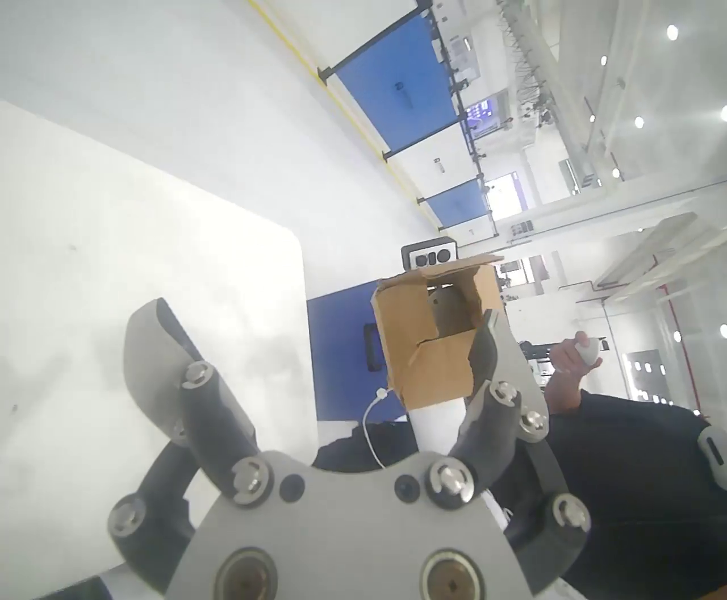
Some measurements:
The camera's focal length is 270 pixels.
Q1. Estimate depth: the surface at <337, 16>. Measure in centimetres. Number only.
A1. 228.2

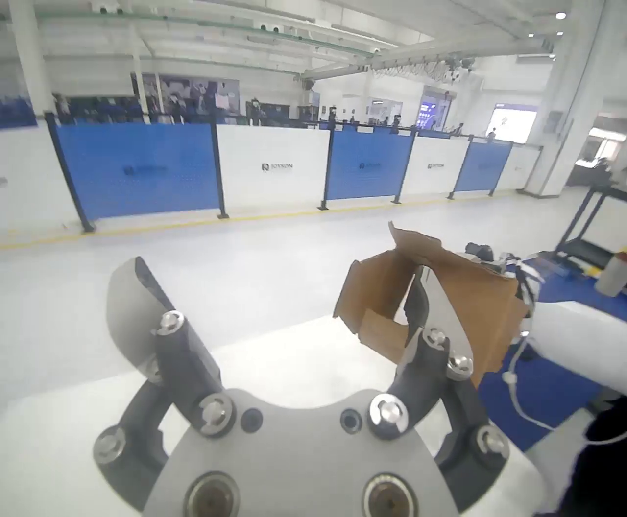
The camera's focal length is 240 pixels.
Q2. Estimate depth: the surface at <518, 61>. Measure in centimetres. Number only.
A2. 441.8

